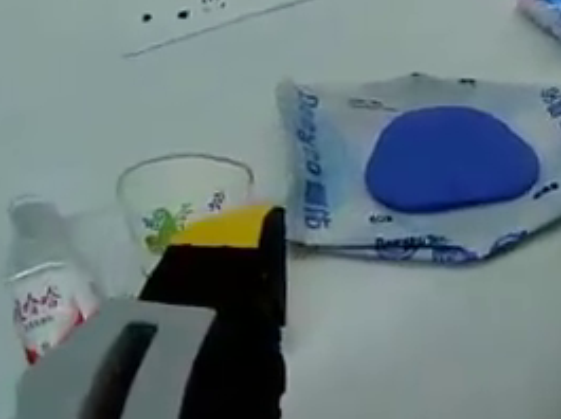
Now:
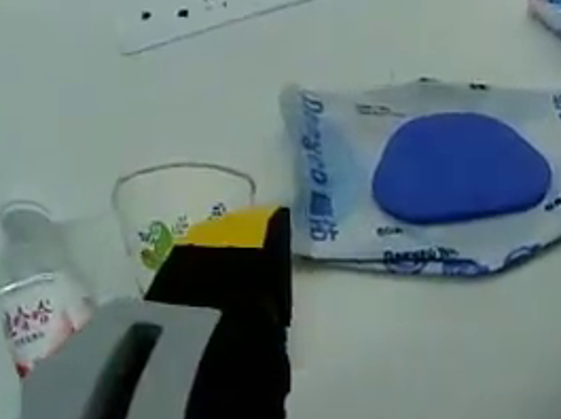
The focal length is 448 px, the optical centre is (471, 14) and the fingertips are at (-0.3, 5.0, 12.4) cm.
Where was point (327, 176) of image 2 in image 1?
[321, 168]
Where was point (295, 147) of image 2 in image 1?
[290, 139]
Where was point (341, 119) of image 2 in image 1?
[335, 113]
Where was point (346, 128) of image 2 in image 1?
[339, 121]
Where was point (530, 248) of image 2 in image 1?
[517, 235]
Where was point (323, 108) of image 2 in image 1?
[318, 103]
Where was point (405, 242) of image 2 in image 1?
[396, 229]
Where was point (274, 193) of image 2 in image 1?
[270, 184]
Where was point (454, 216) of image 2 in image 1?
[443, 205]
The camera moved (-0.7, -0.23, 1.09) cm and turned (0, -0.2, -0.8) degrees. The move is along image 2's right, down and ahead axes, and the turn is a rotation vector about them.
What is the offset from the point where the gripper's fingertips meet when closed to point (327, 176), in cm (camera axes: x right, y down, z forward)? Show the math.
Same point in image 1: (321, 168)
Lens distortion: too large to triangulate
Depth ≈ 22.4 cm
Right of the camera ≈ -7.9 cm
Down from the camera ≈ 8.9 cm
From the fingertips = (right, down, depth) − fingertips = (-7.9, 8.9, 22.4) − (-0.3, 5.0, 12.4) = (-7.6, 3.9, 10.0) cm
Is that point where the fingertips would close? no
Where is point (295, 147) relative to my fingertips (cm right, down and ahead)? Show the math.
Same point in image 1: (290, 139)
Lens distortion: large, but it mostly cancels out here
Corrected for the turn = (290, 139) rotated by (0, 0.2, 0.8) degrees = (290, 136)
Parallax in y = 136 − 147 = -11 px
Pixels from centre = 136 − 14 = 122 px
Depth = (focal length × move down − pixels from centre × move ahead) / parallax = (448 × (-0.23) − 122 × 1.09) / (-11) = (-103.04 − 132.98) / (-11) = -236.02 / (-11) = 21.5 cm
Right of the camera ≈ -9.3 cm
Down from the camera ≈ 7.0 cm
From the fingertips = (right, down, depth) − fingertips = (-9.3, 7.0, 21.5) − (-0.3, 5.0, 12.4) = (-9.0, 2.0, 9.1) cm
Is that point where the fingertips would close? no
